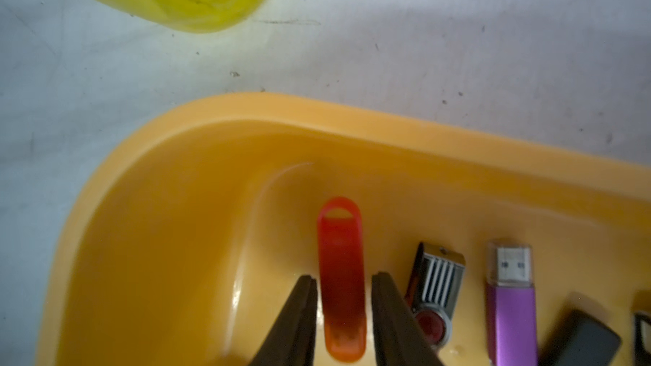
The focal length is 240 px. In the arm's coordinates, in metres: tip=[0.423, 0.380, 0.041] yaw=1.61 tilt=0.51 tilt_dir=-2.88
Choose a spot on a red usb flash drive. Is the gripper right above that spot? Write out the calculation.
Red usb flash drive: pixel (339, 236)
Spot straight below the gripper: (343, 288)
Offset right in the picture ~ -0.001 m
Offset up in the picture ~ 0.021 m
Picture right, in the arm's axes = (cos(yaw), sin(yaw)) = (cos(1.61), sin(1.61)) = (-0.039, 0.999)
Picture up, in the arm's axes = (-sin(yaw), cos(yaw)) = (-0.999, -0.039)
Move = offset right * picture right + offset up * picture up = -0.001 * (-0.039, 0.999) + 0.021 * (-0.999, -0.039) = (-0.021, -0.002) m
New position = tip + move = (0.423, 0.380) + (-0.021, -0.002) = (0.402, 0.378) m
Distance to move = sqrt((-0.021)**2 + (-0.002)**2) = 0.021 m
Lined up (within 0.02 m)? 0.021 >= 0.02, so no
